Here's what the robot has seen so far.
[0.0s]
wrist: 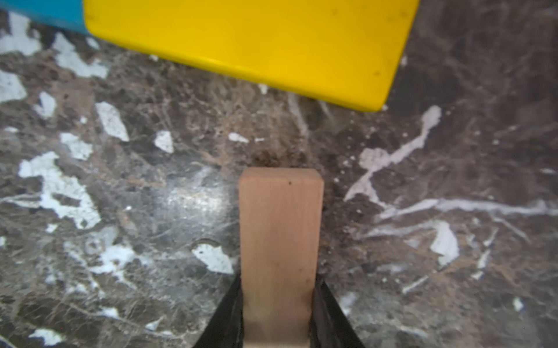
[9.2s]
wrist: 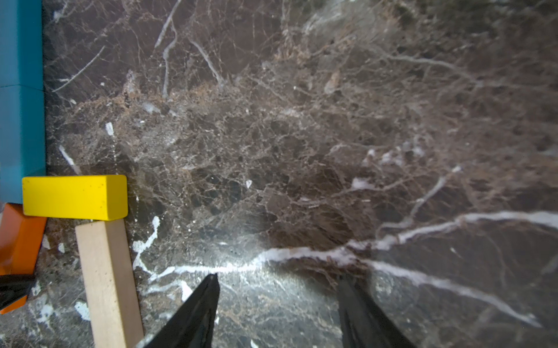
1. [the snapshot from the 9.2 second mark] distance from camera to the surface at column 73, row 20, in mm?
158
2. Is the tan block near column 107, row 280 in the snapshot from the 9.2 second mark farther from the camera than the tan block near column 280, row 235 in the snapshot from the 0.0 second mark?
Yes.
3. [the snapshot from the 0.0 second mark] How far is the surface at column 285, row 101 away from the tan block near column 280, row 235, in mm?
47
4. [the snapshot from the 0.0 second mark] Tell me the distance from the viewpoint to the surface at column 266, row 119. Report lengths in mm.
76
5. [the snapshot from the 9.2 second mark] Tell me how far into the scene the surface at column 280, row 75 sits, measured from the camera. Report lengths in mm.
119
